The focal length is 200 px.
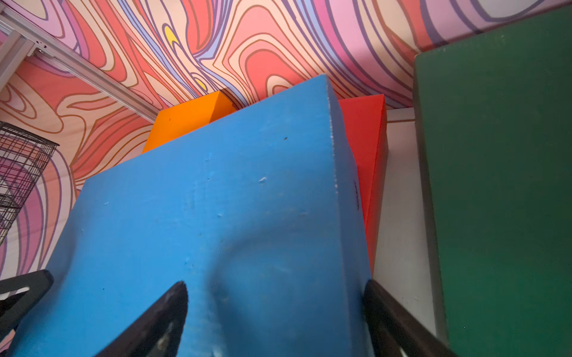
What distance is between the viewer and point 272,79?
1.204ft

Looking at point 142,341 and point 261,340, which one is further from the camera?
point 261,340

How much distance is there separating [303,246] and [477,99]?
0.218m

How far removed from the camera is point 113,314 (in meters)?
0.146

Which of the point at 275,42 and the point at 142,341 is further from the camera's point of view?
the point at 275,42

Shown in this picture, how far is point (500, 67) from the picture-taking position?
0.185 meters

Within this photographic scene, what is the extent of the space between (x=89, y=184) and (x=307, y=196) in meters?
0.318

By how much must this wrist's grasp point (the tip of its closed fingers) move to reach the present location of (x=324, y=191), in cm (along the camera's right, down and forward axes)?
(2.3, -4.4, 0.6)

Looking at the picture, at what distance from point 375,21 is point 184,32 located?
0.294 meters

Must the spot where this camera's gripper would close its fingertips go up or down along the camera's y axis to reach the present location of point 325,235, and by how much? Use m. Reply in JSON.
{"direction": "up", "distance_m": 0.026}

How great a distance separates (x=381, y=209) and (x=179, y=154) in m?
0.274

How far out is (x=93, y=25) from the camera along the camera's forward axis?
0.384m

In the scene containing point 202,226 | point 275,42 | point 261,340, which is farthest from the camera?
point 275,42

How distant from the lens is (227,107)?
0.452 m

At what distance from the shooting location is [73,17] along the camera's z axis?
379 mm

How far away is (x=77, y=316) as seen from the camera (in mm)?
167

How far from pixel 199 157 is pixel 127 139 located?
1.871ft

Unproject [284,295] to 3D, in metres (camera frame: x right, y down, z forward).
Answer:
(0.003, 0.049, 0.091)

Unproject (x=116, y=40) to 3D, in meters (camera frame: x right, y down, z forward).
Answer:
(-0.323, -0.259, 0.401)

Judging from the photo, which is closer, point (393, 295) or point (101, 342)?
point (101, 342)

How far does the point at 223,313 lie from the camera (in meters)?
0.101

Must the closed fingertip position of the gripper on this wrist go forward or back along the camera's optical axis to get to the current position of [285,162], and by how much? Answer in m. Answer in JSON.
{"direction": "forward", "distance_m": 0.025}

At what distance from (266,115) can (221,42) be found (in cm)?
26.4

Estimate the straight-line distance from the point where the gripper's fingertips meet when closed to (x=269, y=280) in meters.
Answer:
0.007

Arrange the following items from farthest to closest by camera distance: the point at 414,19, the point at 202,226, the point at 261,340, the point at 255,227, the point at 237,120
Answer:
the point at 414,19, the point at 237,120, the point at 202,226, the point at 255,227, the point at 261,340

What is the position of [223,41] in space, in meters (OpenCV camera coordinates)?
(-0.088, -0.209, 0.327)

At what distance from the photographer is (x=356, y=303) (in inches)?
3.43
